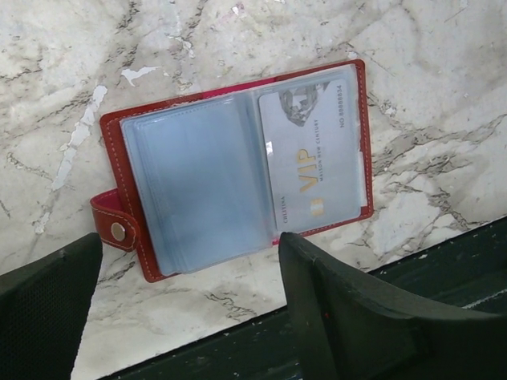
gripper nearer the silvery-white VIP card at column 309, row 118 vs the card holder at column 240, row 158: card holder
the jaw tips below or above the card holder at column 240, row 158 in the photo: below
